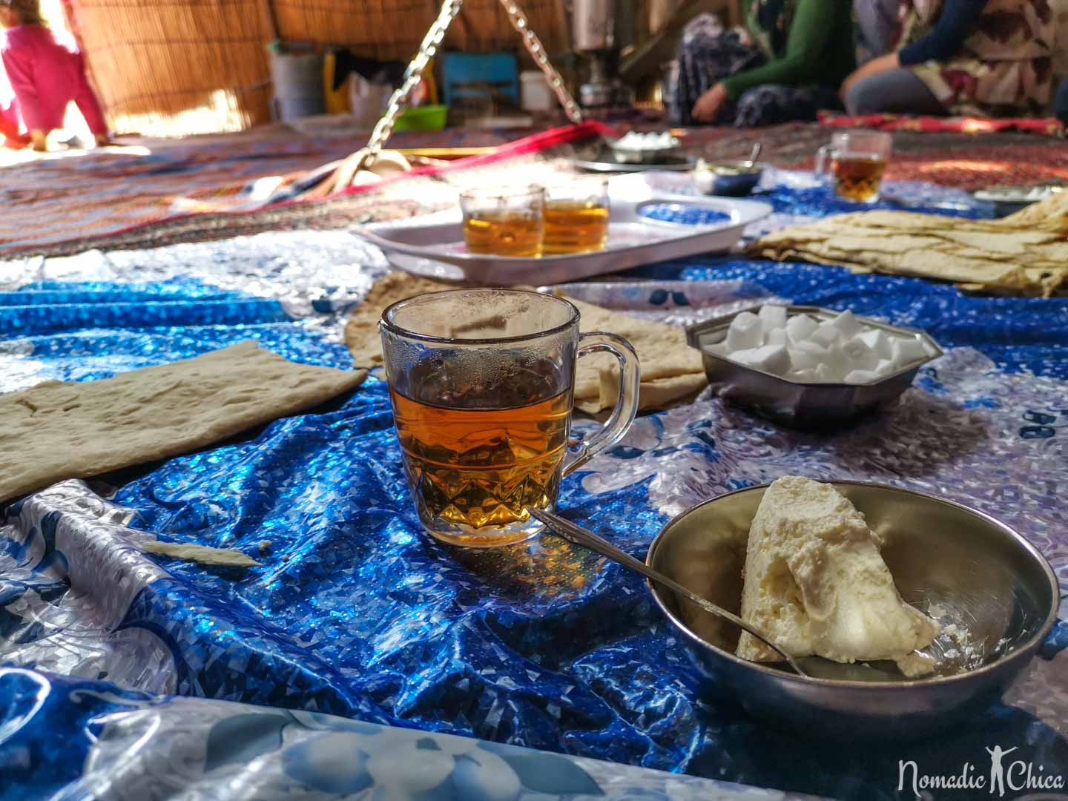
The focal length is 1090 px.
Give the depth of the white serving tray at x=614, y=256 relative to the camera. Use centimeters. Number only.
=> 73.1
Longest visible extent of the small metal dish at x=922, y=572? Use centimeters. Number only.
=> 11.9
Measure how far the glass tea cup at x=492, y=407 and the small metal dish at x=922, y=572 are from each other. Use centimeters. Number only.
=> 15.1
